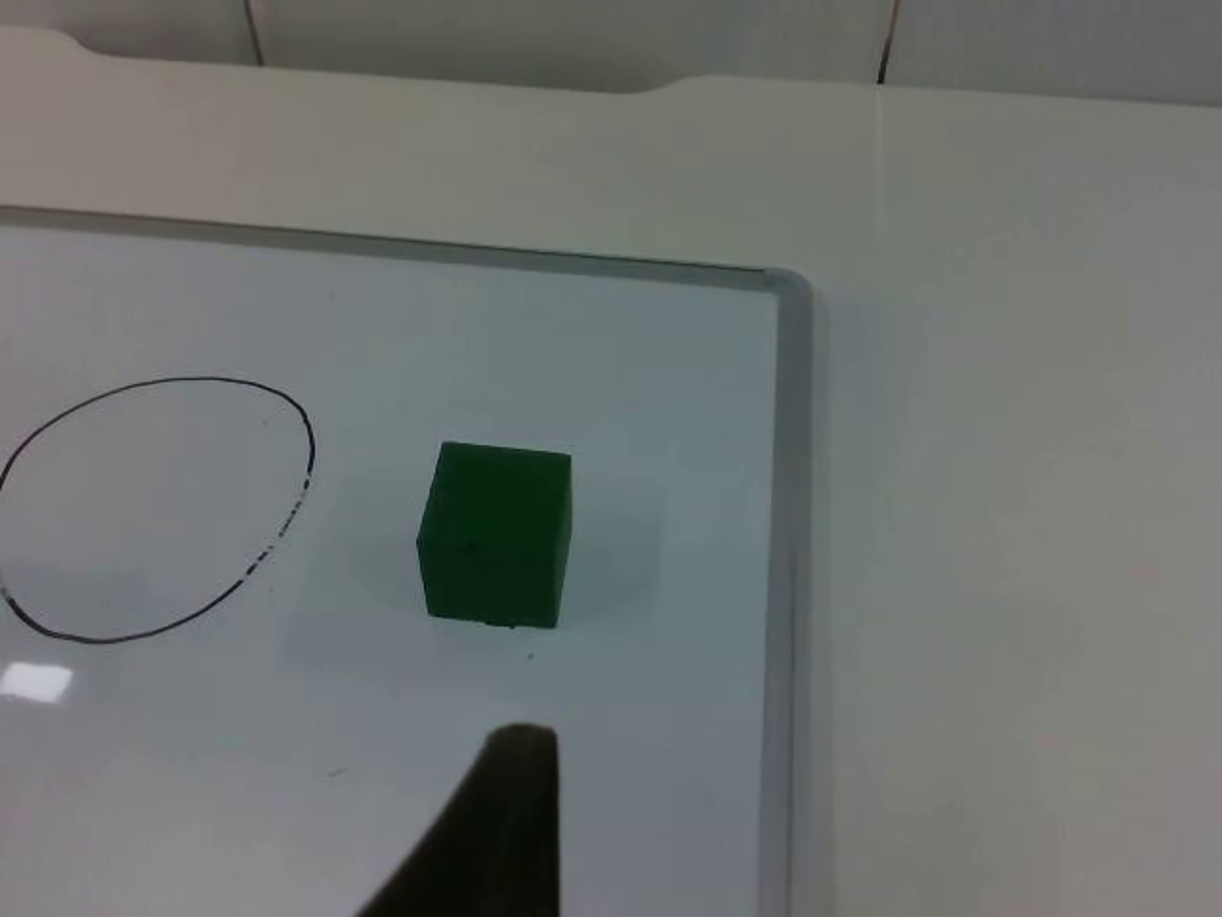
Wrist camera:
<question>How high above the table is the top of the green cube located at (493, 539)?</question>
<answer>5.3 cm</answer>
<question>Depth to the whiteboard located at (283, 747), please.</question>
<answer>41.0 cm</answer>
